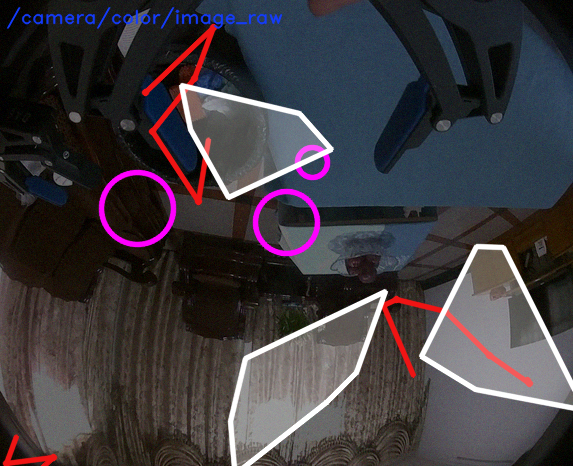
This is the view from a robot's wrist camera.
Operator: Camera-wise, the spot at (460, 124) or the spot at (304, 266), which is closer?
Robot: The spot at (460, 124)
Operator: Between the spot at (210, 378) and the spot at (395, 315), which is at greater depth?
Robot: The spot at (395, 315)
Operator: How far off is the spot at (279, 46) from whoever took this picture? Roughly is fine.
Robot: Approximately 24 centimeters
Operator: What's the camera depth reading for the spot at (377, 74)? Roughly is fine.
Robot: Approximately 26 centimeters
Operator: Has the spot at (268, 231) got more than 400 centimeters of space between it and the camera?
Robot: No
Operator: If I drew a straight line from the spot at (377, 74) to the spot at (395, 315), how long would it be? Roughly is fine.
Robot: Approximately 361 centimeters
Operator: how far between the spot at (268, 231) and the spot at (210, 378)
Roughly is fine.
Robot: Approximately 195 centimeters
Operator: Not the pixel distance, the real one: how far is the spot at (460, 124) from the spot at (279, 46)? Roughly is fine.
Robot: Approximately 38 centimeters
